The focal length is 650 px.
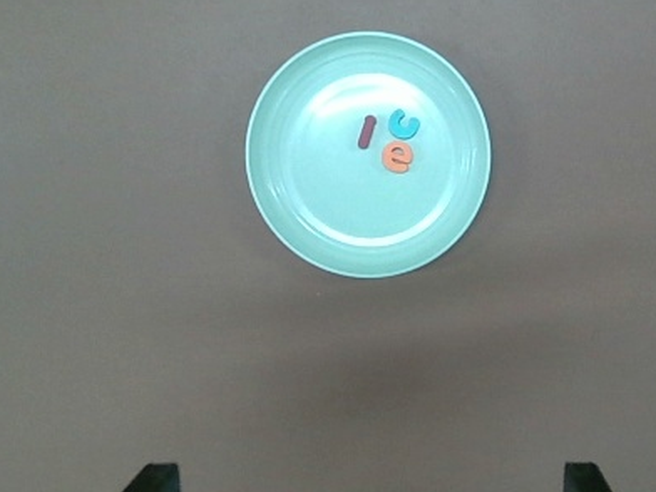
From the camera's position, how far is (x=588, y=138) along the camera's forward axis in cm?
52.1

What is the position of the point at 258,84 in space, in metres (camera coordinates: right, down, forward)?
(-0.056, -0.134, 0.546)

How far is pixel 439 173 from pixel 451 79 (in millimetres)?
77

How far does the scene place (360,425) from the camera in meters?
0.59

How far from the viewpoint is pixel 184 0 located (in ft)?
1.78

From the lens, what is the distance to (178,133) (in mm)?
561

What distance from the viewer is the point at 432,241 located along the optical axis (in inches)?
21.03

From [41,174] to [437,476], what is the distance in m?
0.43

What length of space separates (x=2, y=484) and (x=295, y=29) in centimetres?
48.6

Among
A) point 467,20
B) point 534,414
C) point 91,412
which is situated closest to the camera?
point 467,20

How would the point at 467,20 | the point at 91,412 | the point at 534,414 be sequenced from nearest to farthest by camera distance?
the point at 467,20 → the point at 534,414 → the point at 91,412

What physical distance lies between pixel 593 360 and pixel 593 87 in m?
0.24

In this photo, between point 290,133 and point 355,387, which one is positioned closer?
point 290,133

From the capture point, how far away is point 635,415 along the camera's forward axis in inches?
21.86

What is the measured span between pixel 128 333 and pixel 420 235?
27.1 centimetres

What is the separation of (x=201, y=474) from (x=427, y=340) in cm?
24.0

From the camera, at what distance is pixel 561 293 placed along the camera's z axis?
1.788 feet

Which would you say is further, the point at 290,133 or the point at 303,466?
the point at 303,466

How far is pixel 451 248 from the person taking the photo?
0.55 meters

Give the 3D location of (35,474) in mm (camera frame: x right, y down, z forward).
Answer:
(-262, 207, 629)

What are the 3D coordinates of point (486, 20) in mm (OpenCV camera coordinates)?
(129, -185, 515)

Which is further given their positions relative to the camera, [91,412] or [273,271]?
[91,412]

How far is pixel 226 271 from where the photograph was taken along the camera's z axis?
576 millimetres
